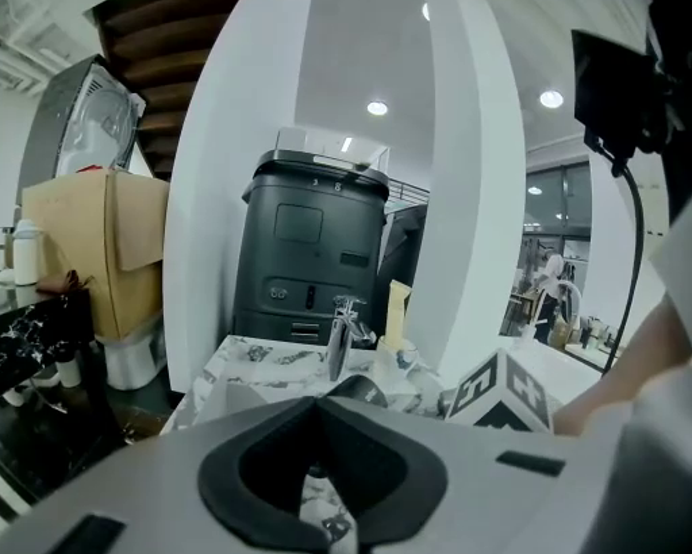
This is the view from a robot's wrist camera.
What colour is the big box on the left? The big box on the left is brown.
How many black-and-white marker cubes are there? There is one black-and-white marker cube.
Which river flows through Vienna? The Danube
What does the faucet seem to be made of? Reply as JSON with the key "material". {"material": "metal"}
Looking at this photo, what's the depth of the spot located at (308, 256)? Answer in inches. Approx. 27.3 in
